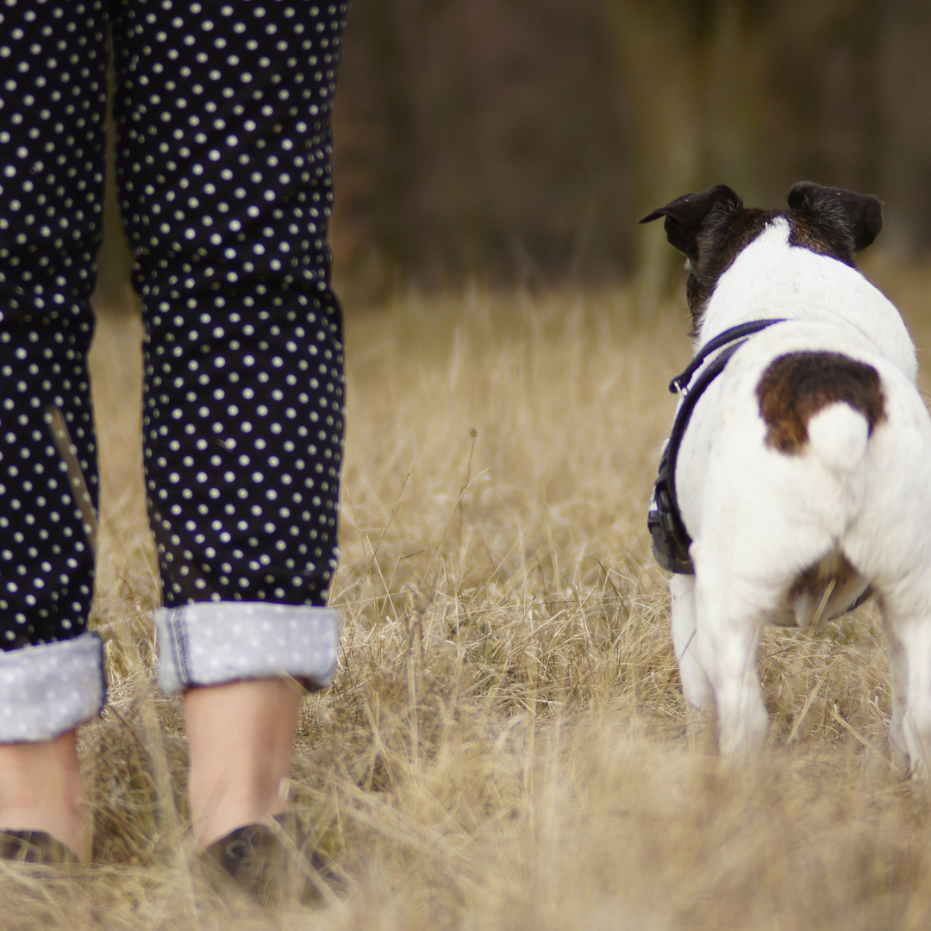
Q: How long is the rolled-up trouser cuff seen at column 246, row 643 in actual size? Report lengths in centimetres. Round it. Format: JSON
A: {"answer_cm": 13}
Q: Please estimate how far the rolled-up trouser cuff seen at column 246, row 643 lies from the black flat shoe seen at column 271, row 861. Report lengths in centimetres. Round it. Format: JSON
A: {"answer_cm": 16}
